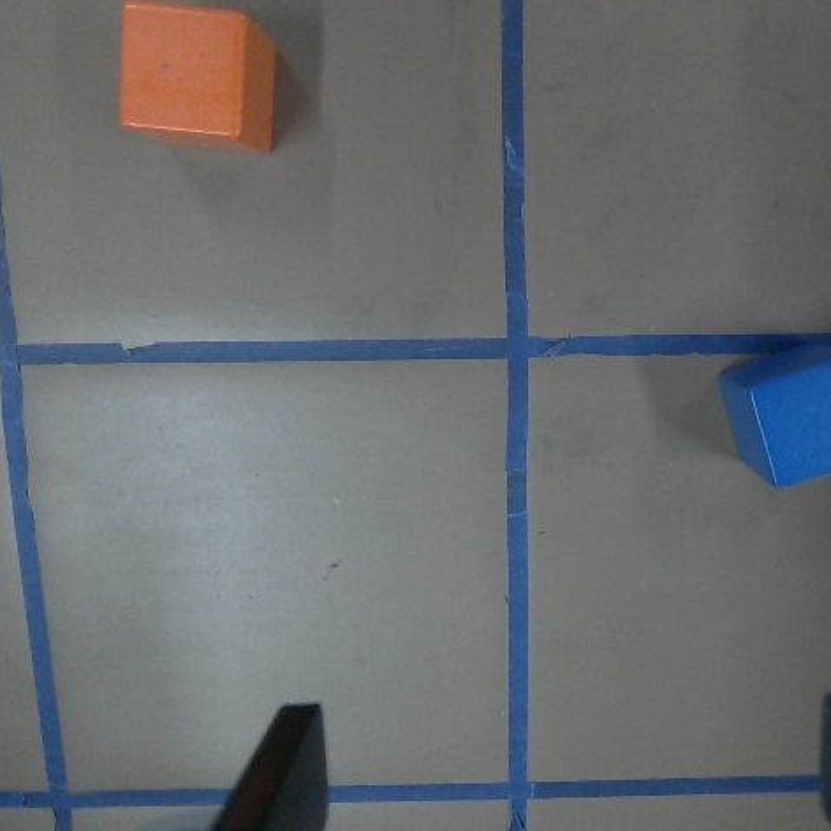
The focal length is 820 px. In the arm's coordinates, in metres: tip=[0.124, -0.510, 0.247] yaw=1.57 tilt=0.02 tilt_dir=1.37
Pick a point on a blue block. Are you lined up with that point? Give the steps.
Blue block: pixel (798, 409)
Where the gripper would land: (521, 480)
Offset right in the picture: about 0.118 m
Offset up in the picture: about 0.038 m
Picture right, in the arm's axes = (cos(yaw), sin(yaw)) = (cos(1.57), sin(1.57)) = (0.001, 1.000)
Picture up, in the arm's axes = (-sin(yaw), cos(yaw)) = (-1.000, 0.001)
Move = offset right * picture right + offset up * picture up = 0.118 * (0.001, 1.000) + 0.038 * (-1.000, 0.001) = (-0.038, 0.118) m
Goal = tip + move = (0.124, -0.510) + (-0.038, 0.118) = (0.086, -0.392) m
Length of the move = sqrt((-0.038)^2 + 0.118^2) = 0.124 m
Lined up (within 0.02 m)? 0.124 >= 0.02, so no
